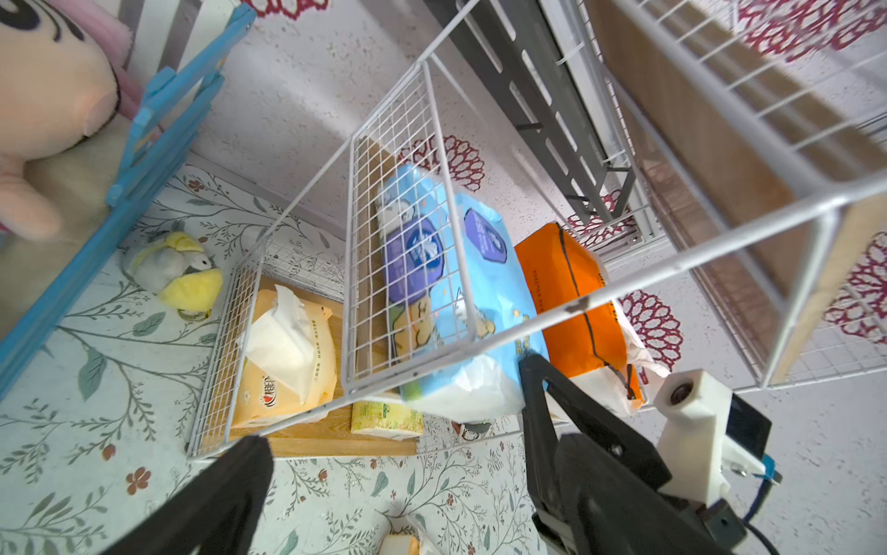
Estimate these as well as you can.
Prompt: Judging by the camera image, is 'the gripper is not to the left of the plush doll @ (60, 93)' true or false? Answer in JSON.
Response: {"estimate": "true"}

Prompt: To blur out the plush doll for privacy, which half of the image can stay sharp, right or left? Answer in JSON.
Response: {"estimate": "right"}

